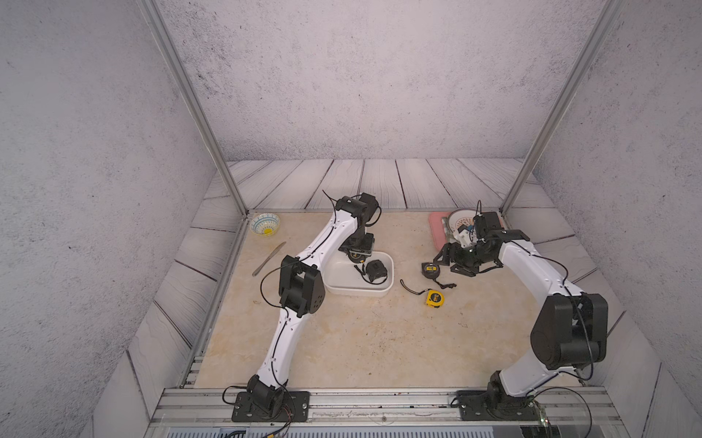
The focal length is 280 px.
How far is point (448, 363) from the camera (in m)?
0.824
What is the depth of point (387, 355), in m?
0.839
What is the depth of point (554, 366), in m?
0.481
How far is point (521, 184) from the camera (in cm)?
113.8
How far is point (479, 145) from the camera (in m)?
1.038
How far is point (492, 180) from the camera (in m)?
1.165
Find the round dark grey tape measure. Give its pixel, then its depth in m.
(431, 271), 0.993 m
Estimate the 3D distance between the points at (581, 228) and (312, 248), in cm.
82.6
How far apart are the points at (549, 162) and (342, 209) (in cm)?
80.3
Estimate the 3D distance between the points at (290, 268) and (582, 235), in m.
0.875
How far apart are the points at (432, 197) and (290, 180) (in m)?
0.622
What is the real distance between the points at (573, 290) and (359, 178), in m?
0.832
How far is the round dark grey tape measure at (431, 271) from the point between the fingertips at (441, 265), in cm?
11.4
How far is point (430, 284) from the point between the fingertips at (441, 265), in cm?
13.6
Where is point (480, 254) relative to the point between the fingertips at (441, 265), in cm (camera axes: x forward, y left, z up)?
-14.8, -5.9, 4.9
